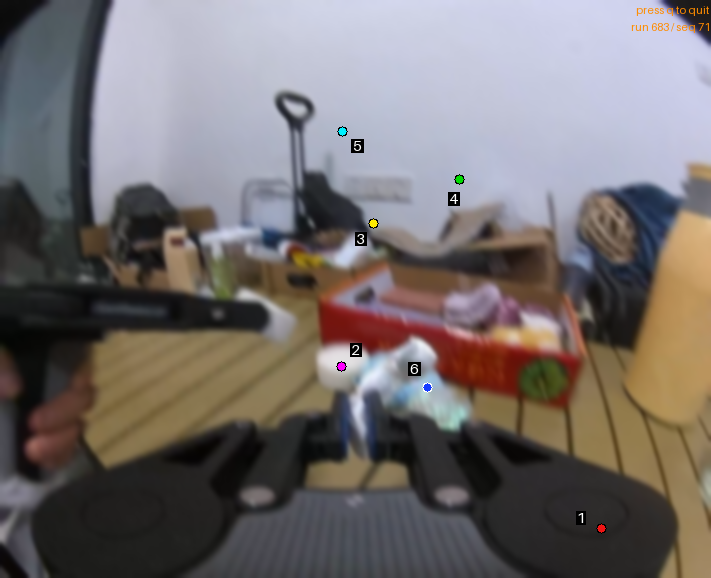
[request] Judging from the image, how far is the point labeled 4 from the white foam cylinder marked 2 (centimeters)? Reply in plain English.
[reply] As the crow flies, the point labeled 4 to the white foam cylinder marked 2 is 88.2 cm.
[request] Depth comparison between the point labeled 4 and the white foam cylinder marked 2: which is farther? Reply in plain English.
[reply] Comparing how far the point labeled 4 and the white foam cylinder marked 2 are from the camera, the farther is the point labeled 4.
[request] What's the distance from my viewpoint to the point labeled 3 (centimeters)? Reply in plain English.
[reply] The camera depth at the point labeled 3 is 116.7 cm.
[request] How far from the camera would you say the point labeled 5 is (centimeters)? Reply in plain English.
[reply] The camera sees the point labeled 5 at a depth of 107.9 cm.
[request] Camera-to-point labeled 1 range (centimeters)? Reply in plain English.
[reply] In camera coordinates, the point labeled 1 has a depth of 3.6 cm.
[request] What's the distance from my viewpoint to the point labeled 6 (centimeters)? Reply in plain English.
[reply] Along the camera's viewing axis, the point labeled 6 is 30.0 cm out.
